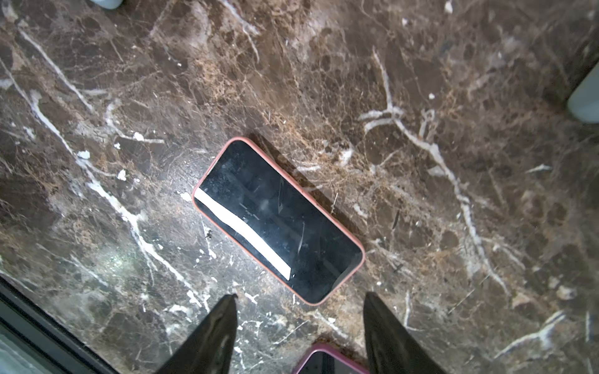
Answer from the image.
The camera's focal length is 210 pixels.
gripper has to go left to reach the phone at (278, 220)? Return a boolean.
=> True
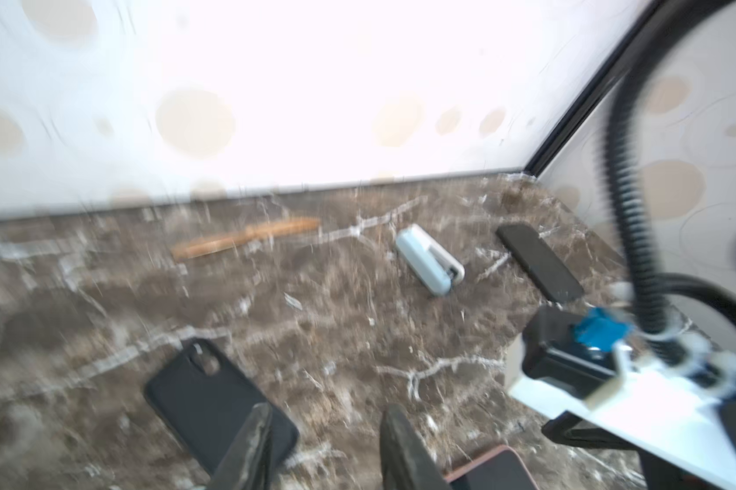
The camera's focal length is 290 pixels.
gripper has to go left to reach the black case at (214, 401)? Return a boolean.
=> True
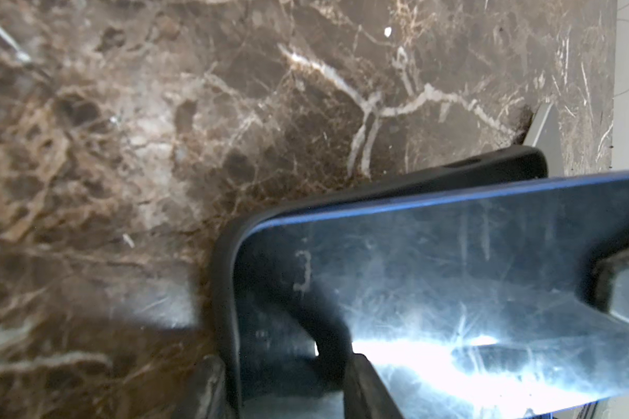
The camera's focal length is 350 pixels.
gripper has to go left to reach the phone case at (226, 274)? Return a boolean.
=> True
